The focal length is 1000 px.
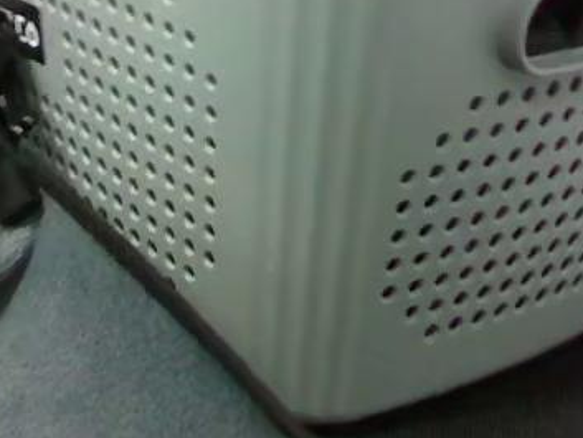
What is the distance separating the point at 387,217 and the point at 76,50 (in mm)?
129

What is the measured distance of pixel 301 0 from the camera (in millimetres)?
262

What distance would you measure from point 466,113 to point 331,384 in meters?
0.101

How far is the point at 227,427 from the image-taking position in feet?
1.116

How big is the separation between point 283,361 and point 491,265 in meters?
0.078

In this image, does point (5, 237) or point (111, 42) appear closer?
point (111, 42)

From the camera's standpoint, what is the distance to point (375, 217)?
0.980 feet

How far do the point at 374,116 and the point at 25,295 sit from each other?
0.183 meters

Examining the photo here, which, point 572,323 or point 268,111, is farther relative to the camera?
point 572,323

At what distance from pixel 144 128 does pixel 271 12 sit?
0.080m

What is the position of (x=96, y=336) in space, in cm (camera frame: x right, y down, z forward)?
(-7.3, 4.4, 37.5)

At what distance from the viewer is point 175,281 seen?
13.73 inches

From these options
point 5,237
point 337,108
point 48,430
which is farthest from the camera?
point 5,237

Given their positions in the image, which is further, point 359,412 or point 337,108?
point 359,412

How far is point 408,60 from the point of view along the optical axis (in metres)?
0.273

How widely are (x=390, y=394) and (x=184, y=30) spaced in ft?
0.464

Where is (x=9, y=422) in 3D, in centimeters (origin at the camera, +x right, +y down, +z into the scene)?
(-9.5, 6.9, 33.7)

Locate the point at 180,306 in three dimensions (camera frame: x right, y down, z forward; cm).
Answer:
(-3.9, 3.1, 34.9)

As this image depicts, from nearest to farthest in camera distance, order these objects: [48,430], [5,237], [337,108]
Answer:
[337,108], [48,430], [5,237]

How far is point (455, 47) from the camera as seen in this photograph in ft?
0.913

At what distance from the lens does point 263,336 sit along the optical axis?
32.8cm

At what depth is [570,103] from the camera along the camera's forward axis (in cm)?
32.1

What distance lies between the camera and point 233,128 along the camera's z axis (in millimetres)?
295
